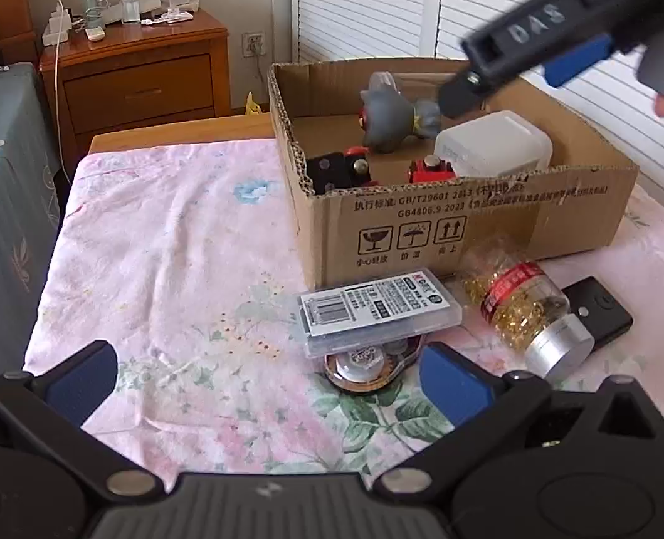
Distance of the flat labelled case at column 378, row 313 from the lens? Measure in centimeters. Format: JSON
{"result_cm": 25.1}
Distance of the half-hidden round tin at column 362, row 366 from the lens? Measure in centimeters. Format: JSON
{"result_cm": 24.3}
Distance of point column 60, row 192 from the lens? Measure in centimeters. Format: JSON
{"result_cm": 101.8}
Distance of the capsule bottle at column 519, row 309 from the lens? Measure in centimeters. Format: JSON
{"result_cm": 24.3}
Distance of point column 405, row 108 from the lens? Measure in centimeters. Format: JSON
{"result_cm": 38.4}
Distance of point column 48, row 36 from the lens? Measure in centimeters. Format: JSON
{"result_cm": 93.3}
